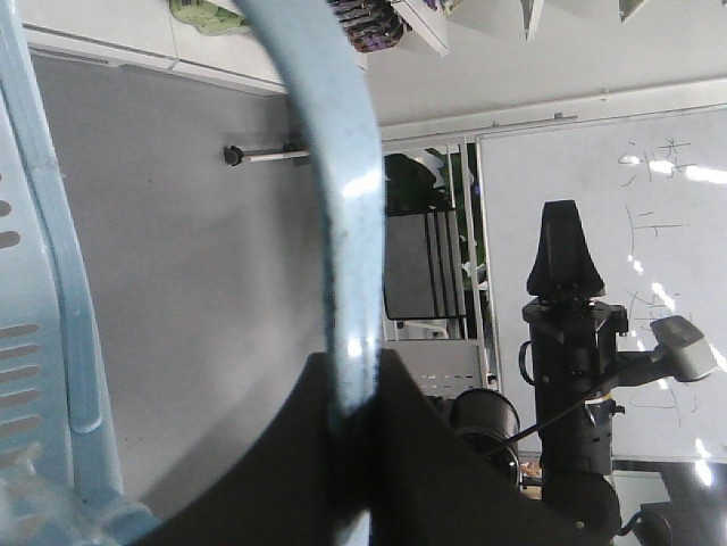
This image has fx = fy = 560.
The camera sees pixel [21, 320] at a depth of 277 mm.
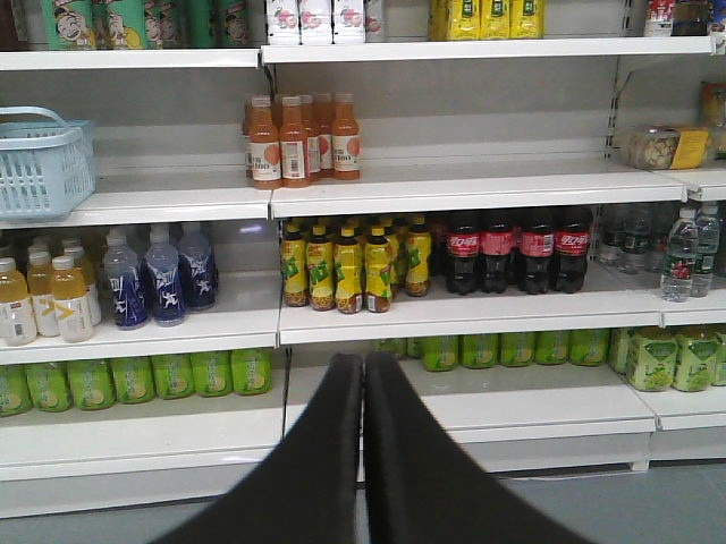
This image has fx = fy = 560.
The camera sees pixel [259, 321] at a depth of 1304 mm.
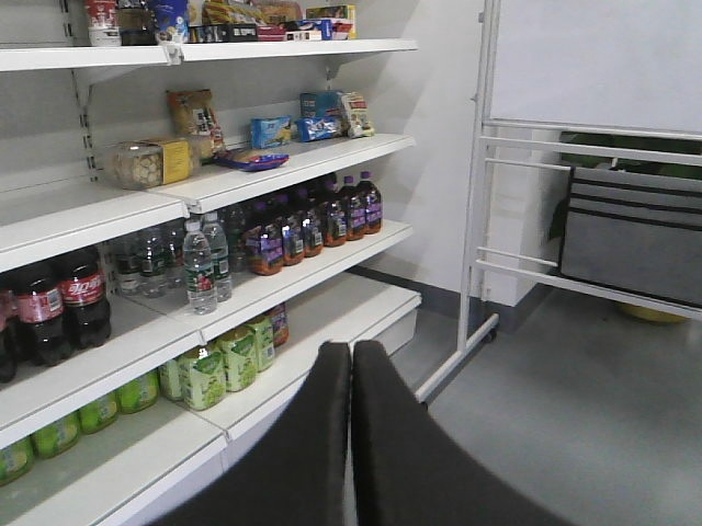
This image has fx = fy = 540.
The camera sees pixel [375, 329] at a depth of 1733 mm.
